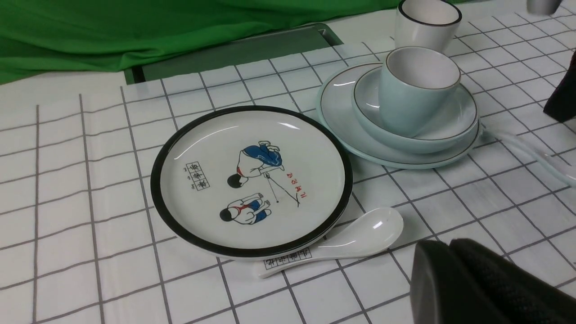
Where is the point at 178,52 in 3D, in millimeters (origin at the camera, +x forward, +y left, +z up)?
(537, 146, 151)

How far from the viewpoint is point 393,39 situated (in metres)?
0.593

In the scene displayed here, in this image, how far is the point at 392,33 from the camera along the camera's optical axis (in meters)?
0.607

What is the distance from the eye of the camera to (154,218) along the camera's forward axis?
0.370 meters

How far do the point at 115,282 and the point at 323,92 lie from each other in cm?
29.4

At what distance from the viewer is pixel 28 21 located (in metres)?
0.475

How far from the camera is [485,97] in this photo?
0.511 metres

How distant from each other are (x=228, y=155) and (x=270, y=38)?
0.783 ft

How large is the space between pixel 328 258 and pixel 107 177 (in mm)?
229

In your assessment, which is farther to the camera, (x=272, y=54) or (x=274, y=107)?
(x=272, y=54)

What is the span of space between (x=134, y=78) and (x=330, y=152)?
10.70 inches

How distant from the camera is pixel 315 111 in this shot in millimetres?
480

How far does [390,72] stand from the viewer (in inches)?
15.07

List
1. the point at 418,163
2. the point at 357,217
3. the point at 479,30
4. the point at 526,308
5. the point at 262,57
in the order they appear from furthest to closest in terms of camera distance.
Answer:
the point at 479,30 → the point at 262,57 → the point at 418,163 → the point at 357,217 → the point at 526,308

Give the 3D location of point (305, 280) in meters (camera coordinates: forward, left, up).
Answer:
(0.335, -0.013, -0.093)

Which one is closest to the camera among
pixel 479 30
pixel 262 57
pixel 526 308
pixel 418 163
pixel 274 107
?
pixel 526 308

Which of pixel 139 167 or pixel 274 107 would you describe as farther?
pixel 274 107

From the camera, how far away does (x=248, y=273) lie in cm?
33.7

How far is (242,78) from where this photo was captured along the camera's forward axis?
514 mm

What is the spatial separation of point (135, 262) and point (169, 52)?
300 mm

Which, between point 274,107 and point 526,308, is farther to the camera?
point 274,107

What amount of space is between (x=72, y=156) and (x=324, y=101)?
27.5 centimetres

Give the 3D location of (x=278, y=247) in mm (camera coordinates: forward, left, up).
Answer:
(330, 9, -65)
